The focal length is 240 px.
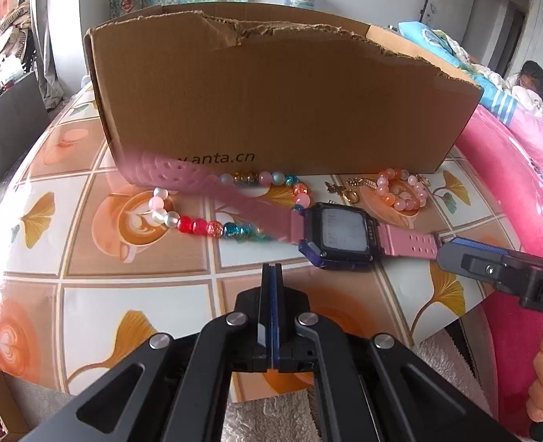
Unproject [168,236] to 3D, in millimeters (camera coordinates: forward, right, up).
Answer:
(138, -62, -10)

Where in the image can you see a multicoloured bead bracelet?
[231, 229]

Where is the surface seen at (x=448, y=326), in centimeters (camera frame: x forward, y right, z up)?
(13.3, 13.1, -8.0)

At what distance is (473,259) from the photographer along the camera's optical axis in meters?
0.105

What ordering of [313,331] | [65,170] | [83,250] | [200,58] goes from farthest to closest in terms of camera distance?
[65,170], [83,250], [200,58], [313,331]

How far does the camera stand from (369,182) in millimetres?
193

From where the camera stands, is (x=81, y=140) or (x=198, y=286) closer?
(x=198, y=286)

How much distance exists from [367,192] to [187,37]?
16.7 cm

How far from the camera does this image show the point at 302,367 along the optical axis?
69mm

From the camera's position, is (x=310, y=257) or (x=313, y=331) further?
(x=310, y=257)

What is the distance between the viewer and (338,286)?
0.438 feet

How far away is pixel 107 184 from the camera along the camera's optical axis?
15.5cm

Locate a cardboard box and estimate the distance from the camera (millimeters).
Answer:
[270, 98], 125 millimeters

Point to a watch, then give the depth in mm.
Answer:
(343,233), 139 mm

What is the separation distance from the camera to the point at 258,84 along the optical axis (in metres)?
0.116

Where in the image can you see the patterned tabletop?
[143,300]

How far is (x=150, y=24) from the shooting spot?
74mm

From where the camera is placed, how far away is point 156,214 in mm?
145

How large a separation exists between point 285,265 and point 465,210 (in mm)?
206

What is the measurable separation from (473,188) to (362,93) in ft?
0.702

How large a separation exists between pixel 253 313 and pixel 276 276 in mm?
25
